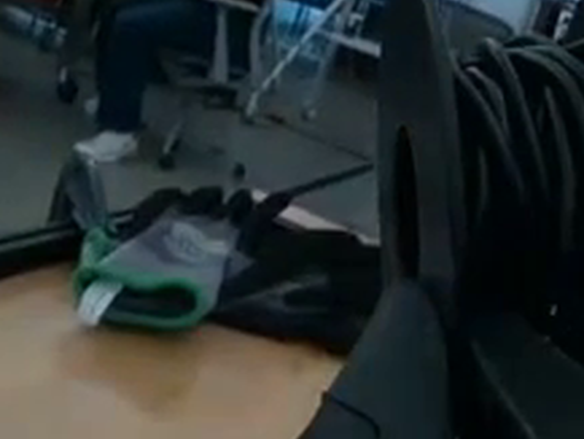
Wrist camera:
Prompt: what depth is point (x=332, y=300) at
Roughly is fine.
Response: About 0.58 meters.

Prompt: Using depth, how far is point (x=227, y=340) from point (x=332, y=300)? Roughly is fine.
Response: About 0.09 meters.

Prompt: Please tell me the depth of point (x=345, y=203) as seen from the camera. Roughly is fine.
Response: About 3.68 meters.

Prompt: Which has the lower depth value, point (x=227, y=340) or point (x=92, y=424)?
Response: Point (x=92, y=424).

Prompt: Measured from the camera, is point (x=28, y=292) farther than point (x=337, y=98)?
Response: No.

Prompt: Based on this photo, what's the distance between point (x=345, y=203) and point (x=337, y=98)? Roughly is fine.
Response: About 1.31 meters.

